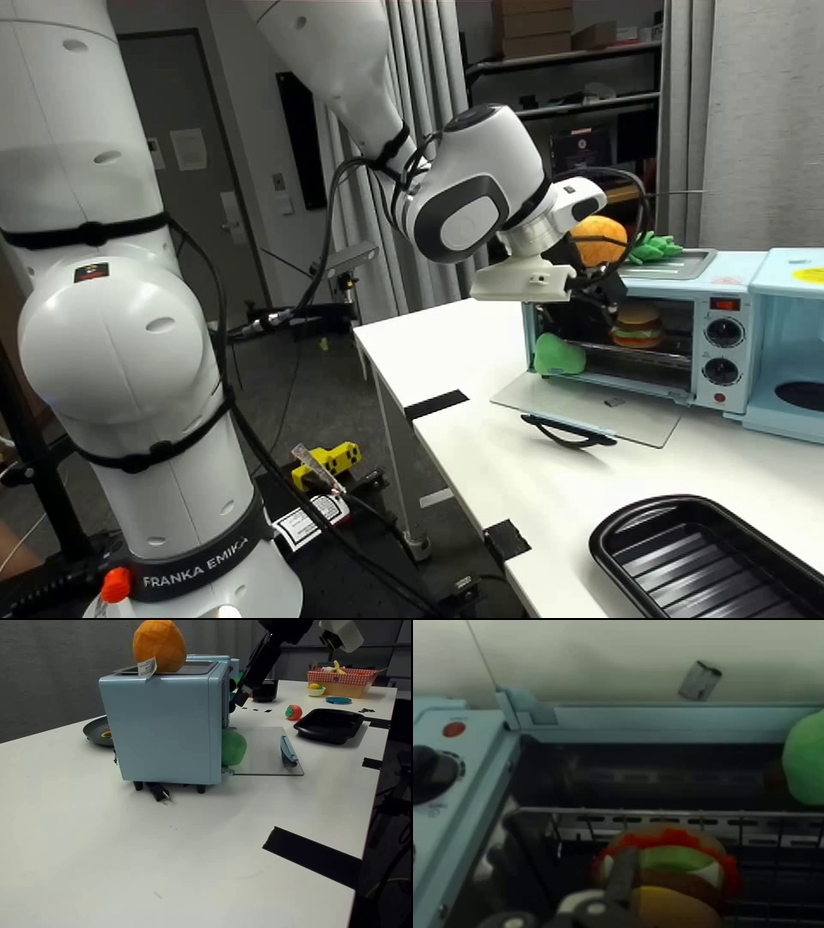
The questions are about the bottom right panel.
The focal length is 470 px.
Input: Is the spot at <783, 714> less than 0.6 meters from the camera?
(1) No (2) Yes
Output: 2
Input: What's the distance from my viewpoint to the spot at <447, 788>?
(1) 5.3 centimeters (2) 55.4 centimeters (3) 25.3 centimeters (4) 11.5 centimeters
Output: 3
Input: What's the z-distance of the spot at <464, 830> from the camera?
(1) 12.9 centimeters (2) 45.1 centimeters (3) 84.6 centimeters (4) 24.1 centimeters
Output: 4
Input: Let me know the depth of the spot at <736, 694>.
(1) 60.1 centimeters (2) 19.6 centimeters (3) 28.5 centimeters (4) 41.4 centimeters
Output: 3
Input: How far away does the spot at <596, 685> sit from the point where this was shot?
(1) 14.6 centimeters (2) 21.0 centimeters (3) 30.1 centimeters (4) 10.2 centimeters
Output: 3
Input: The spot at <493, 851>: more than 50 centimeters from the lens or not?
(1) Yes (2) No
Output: 2
